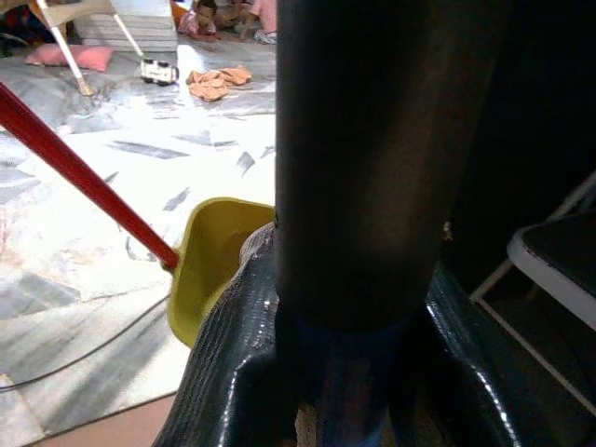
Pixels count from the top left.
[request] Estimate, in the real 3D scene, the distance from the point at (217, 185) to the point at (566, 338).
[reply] ~45.1 in
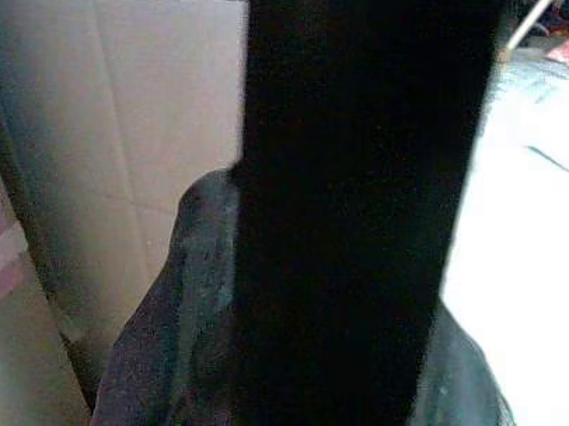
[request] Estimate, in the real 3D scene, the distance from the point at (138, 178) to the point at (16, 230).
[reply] ~5.7 in
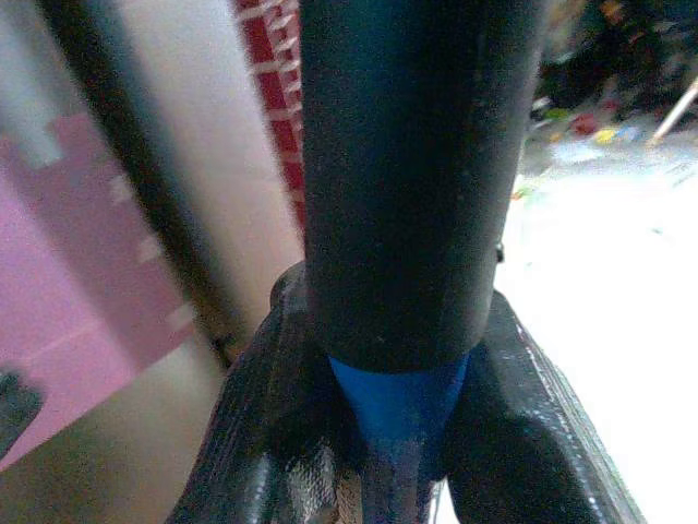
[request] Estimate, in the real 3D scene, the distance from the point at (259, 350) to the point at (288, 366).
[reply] ~0.3 in
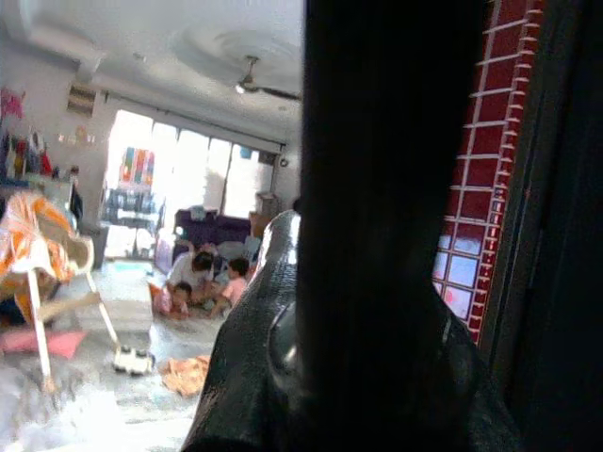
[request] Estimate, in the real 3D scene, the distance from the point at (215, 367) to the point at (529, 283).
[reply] ~26.6 in
